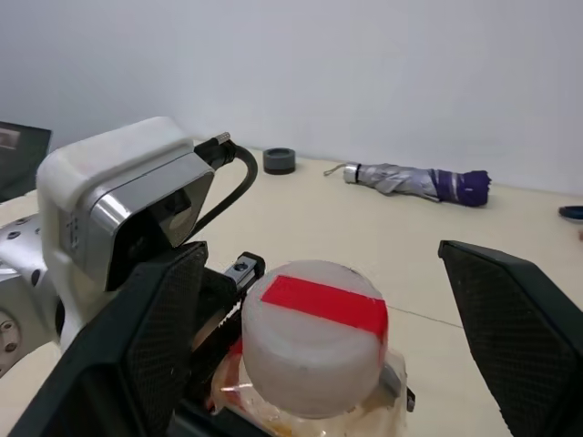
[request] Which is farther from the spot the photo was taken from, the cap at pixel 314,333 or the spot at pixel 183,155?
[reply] the spot at pixel 183,155
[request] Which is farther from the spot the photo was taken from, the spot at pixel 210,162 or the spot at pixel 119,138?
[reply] the spot at pixel 210,162
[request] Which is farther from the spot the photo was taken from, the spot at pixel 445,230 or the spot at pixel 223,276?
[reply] the spot at pixel 445,230
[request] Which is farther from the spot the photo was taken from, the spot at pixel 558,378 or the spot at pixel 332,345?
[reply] the spot at pixel 332,345
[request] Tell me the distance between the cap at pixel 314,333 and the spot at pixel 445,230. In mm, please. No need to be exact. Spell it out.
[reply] four hundred sixty-two millimetres
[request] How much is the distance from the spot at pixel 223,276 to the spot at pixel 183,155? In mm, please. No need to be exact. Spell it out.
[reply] sixty-three millimetres
